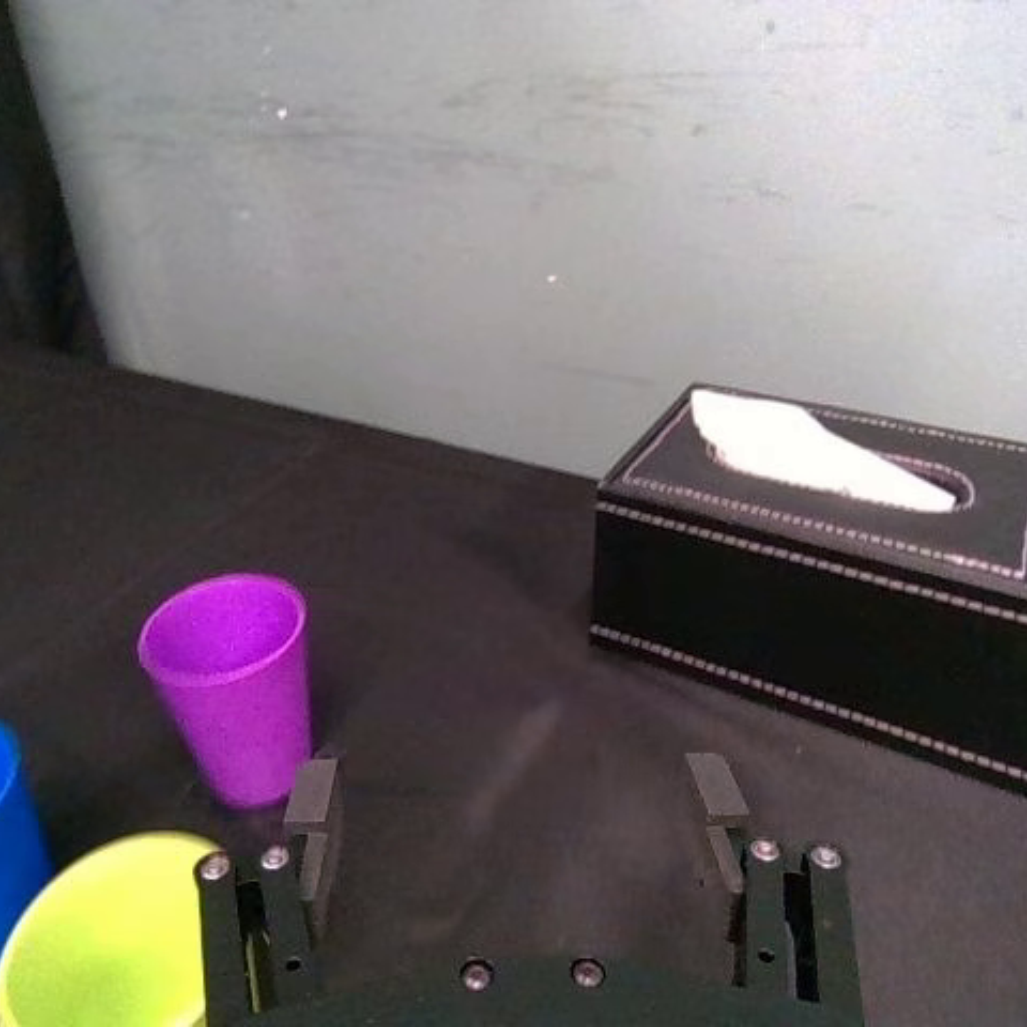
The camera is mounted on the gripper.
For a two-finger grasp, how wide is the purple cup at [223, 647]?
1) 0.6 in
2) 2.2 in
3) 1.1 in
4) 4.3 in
2
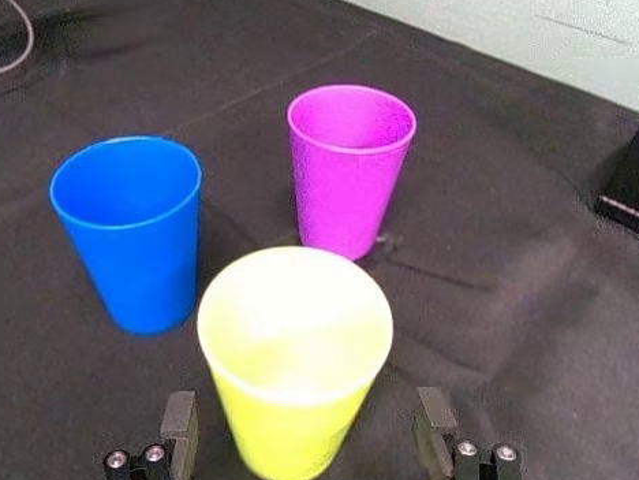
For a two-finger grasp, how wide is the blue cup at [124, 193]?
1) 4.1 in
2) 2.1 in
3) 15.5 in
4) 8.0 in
2
